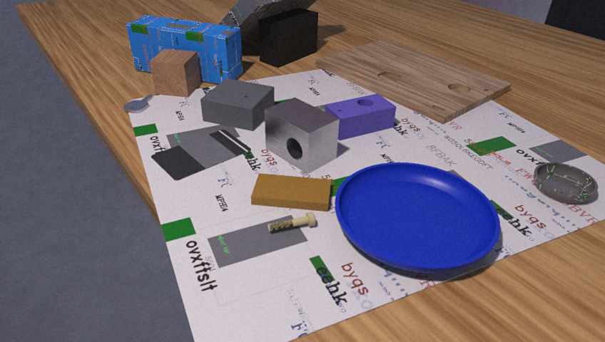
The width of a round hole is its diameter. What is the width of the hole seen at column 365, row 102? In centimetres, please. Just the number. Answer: 2
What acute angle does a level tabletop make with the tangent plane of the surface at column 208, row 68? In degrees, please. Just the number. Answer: 90
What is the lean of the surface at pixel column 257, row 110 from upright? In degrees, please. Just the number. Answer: 1
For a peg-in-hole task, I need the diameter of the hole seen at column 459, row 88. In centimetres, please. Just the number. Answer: 3
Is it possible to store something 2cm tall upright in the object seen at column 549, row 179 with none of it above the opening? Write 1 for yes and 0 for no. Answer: 0
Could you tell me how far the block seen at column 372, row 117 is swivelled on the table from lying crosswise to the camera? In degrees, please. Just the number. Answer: 26
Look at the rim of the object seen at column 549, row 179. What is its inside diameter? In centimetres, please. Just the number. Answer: 5
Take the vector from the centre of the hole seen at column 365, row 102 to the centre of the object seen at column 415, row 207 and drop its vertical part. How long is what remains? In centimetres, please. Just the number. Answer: 17
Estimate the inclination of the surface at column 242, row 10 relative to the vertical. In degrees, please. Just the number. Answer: 0
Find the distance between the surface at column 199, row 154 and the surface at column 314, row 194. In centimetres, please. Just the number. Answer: 13
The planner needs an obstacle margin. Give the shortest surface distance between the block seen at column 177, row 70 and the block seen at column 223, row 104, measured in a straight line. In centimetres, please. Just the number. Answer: 5
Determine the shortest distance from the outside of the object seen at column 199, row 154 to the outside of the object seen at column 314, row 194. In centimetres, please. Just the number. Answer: 5
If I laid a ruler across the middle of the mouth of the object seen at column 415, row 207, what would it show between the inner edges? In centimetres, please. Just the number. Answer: 12
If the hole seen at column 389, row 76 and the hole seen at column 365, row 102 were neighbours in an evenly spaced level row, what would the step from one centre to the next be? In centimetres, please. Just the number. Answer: 12
